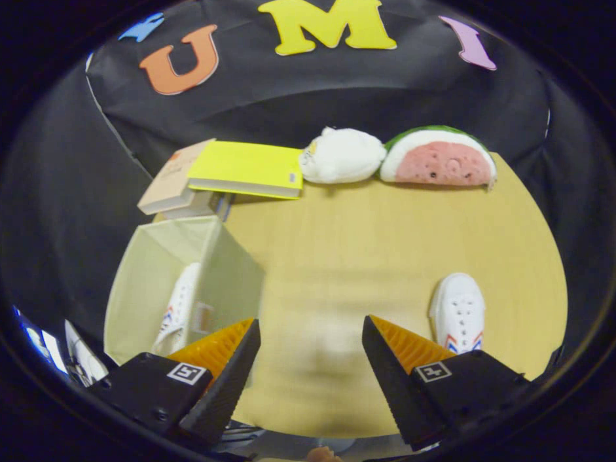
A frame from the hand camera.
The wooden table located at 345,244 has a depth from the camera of 14.8in.
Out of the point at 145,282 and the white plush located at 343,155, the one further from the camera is the white plush located at 343,155.
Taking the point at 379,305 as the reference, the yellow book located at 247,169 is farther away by 6.1in.
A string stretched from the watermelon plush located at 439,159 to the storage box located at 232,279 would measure 17.5in.
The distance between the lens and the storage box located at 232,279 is 10.6in.
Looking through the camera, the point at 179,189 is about 15.6in away.
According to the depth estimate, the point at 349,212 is 16.6in from the camera.
